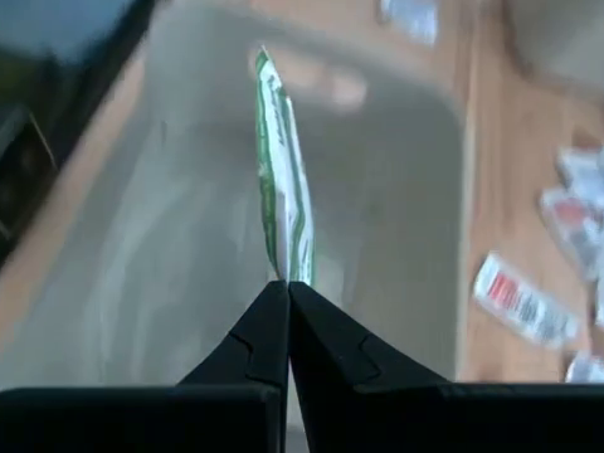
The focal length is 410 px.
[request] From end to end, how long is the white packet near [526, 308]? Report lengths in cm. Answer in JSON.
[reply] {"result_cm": 6.5}
